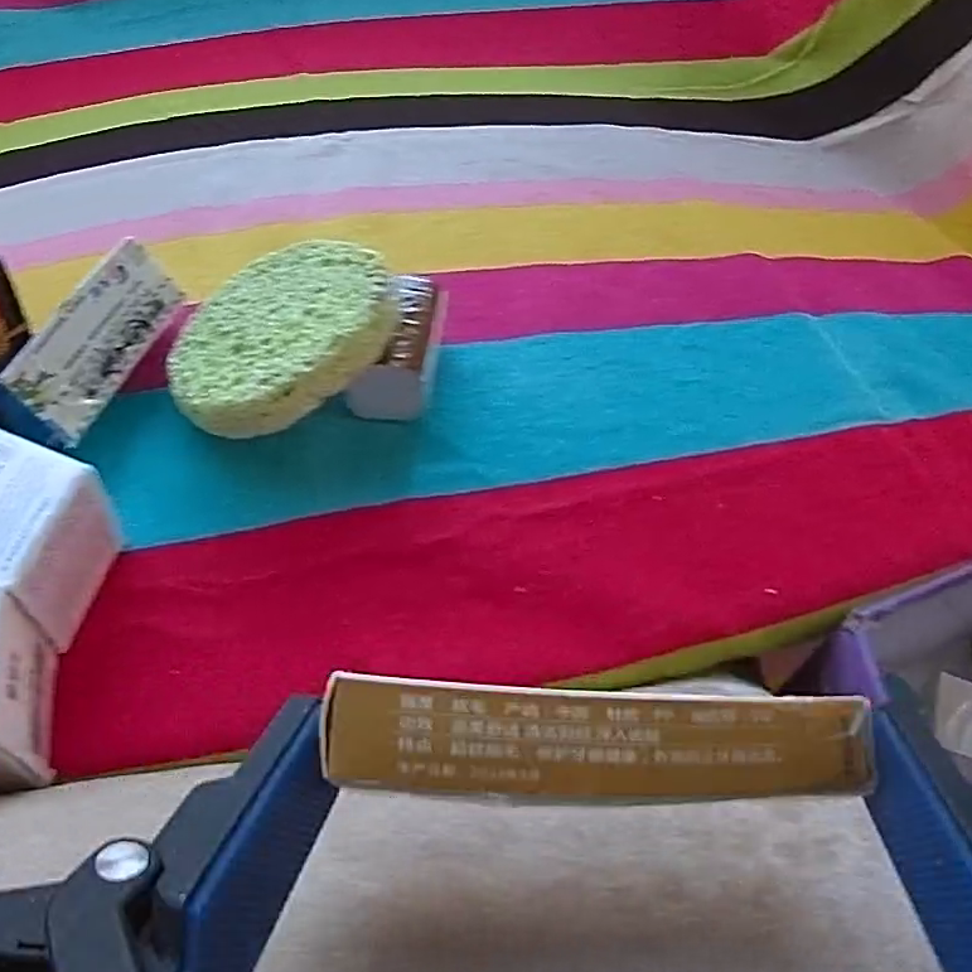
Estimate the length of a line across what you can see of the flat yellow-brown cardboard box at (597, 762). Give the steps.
True span ≈ 1.6 cm
Endpoints: (596, 805), (599, 691)
Span in pixels = sqrt((599 - 596)^2 + (805 - 691)^2) = 114 px
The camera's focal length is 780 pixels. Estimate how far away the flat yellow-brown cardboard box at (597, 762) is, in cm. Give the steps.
Distance from the camera = focal length * true span / span in pixels = 780 * 1.6 / 114 = 10.9 cm
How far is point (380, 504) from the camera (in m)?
0.228
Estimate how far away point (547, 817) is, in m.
0.141
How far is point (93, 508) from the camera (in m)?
0.178
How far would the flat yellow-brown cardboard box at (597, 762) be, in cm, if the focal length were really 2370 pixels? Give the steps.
Distance from the camera = focal length * true span / span in pixels = 2370 * 1.6 / 114 = 33.3 cm
